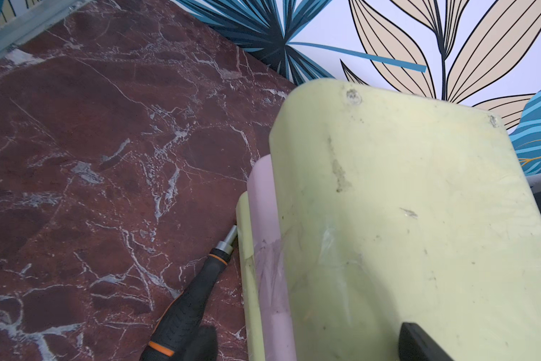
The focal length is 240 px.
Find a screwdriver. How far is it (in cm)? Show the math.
Pixel: (182, 318)
Edges: (181, 293), (204, 310)
Span in the image = √((204 − 181)² + (310 − 293)²) = 29 px
Real span ≈ 2.8 cm
Depth = focal length × real span ÷ span in the image = 240 × 2.8 ÷ 29 = 23.2 cm
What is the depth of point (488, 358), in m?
0.114
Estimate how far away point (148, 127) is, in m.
0.311
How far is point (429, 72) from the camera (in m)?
0.368
